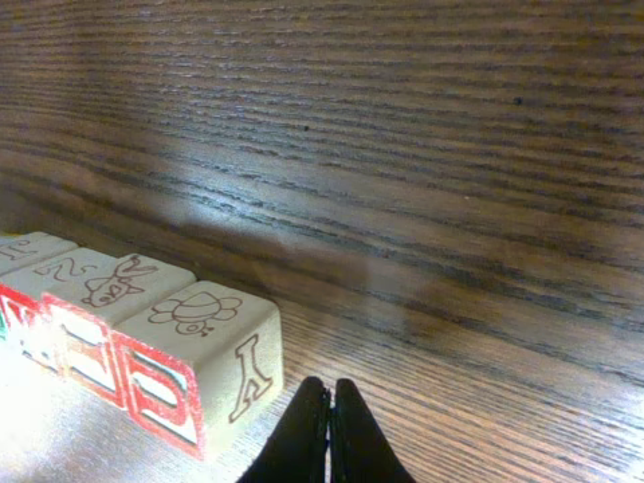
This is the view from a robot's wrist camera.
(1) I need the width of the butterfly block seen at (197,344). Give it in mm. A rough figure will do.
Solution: Approximately 45 mm
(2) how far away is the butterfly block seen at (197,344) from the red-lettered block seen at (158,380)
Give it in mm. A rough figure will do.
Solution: Approximately 14 mm
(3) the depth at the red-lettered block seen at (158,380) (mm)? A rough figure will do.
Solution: Approximately 102 mm
